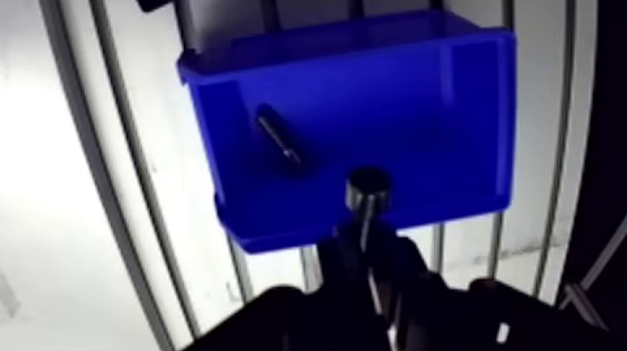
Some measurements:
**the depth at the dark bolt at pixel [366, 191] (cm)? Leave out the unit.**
16.0

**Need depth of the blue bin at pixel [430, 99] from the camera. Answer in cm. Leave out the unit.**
31.4

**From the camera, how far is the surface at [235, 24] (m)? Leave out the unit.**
0.280

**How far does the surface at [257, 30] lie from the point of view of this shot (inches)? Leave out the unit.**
11.2

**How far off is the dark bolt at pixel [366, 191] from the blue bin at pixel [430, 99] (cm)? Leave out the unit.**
17.3

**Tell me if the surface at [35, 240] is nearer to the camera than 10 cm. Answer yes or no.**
no

